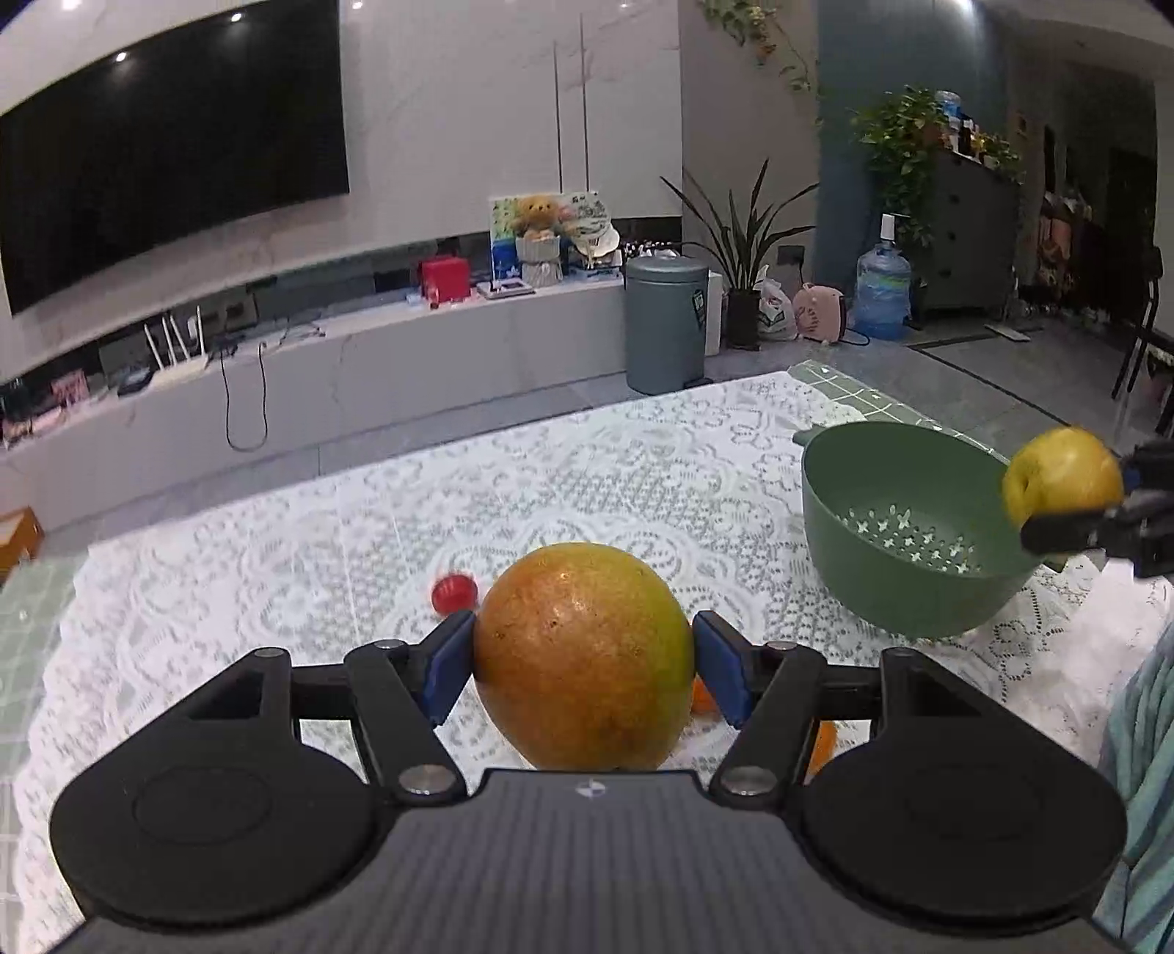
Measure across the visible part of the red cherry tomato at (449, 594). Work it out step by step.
Real size: about 3.1 cm
Opposite edges: (431, 599), (476, 588)
Size in pixels = sqrt((476 - 431)^2 + (599 - 588)^2) = 46 px
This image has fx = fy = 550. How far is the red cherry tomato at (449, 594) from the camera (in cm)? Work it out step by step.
Depth = focal length * real size / size in pixels = 550 * 3.1 / 46 = 37.1 cm
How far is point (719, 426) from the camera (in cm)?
58.1
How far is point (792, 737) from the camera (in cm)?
7.0
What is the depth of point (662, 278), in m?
1.461
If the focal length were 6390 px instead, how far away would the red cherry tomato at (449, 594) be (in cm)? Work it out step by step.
Depth = focal length * real size / size in pixels = 6390 * 3.1 / 46 = 430.6 cm
